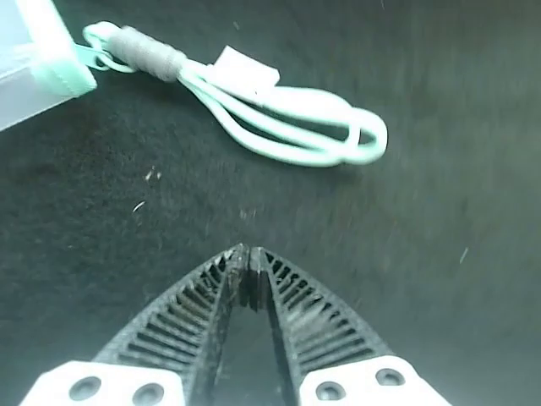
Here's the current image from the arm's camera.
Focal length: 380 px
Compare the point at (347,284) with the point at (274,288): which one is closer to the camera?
the point at (274,288)

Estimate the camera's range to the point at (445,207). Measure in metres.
0.198 meters

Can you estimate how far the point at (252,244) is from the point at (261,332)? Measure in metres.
0.039 meters

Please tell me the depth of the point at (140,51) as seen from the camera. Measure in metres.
0.188 meters

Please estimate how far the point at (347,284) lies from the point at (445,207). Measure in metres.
0.068 meters

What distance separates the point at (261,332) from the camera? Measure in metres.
0.165 meters

